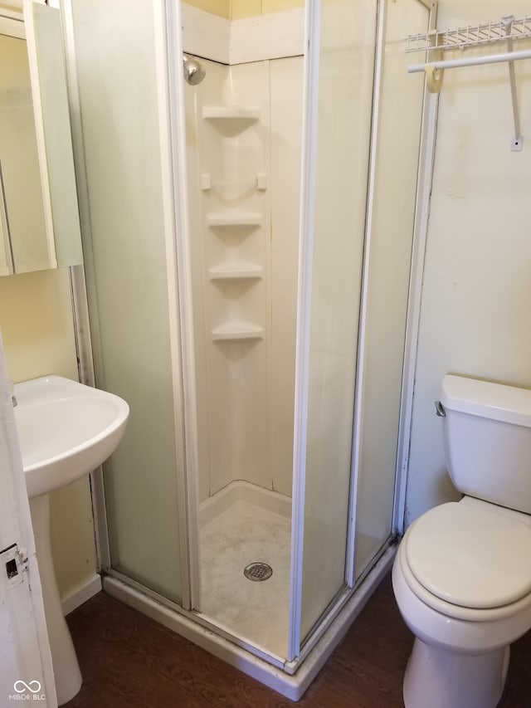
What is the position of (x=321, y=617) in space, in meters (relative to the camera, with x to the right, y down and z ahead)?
(0.18, 0.85, 1.73)

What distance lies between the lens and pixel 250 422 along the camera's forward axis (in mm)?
2441

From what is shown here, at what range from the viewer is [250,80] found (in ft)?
6.68

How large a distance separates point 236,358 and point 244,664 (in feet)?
3.91

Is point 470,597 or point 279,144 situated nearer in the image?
point 470,597

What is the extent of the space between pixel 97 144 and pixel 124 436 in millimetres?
916

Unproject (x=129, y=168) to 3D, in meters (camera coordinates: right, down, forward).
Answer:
(-0.39, -0.53, 1.51)

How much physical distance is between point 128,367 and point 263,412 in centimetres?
84

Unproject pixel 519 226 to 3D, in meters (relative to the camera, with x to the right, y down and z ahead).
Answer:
(0.81, -0.41, 1.70)

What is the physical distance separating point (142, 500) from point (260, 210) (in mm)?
1197

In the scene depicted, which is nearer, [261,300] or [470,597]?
[470,597]

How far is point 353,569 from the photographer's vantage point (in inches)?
73.7

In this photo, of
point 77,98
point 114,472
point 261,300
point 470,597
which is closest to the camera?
point 470,597

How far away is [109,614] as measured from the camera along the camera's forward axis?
1.87m

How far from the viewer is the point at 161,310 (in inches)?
61.7

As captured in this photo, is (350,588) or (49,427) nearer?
(49,427)

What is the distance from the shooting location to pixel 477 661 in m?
1.46

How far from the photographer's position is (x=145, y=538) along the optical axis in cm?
184

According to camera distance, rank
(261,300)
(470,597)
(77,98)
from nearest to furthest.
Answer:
(470,597), (77,98), (261,300)

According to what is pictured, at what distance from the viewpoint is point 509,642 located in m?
1.35

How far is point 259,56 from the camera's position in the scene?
6.52 feet

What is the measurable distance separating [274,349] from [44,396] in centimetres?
100

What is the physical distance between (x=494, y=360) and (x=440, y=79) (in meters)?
0.94
